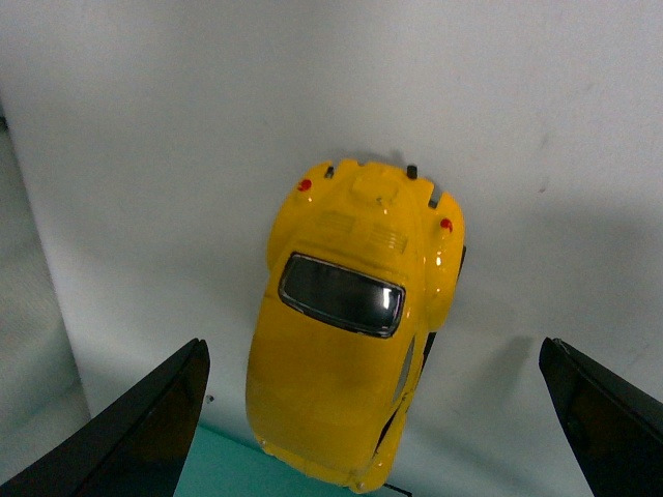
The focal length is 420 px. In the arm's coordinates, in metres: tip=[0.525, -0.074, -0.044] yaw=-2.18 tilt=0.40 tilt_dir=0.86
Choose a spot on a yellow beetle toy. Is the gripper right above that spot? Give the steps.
Yellow beetle toy: at (352, 321)
Where the gripper would land: (367, 341)
Gap right in the picture ≈ 0.002 m
Gap up in the picture ≈ 0.018 m
Picture right, in the arm's axes = (cos(yaw), sin(yaw)) = (cos(-2.18), sin(-2.18)) = (-0.572, -0.820)
Picture up, in the arm's axes = (-sin(yaw), cos(yaw)) = (0.820, -0.572)
Move = gap right × picture right + gap up × picture up = 0.002 × (-0.572, -0.820) + 0.018 × (0.820, -0.572) = (0.014, -0.012) m
Goal = tip + move = (0.525, -0.074) + (0.014, -0.012) = (0.539, -0.086) m
Distance to move = √(0.014² + (-0.012)²) = 0.018 m
Lined up (within 0.02 m)? 0.018 < 0.02, so yes
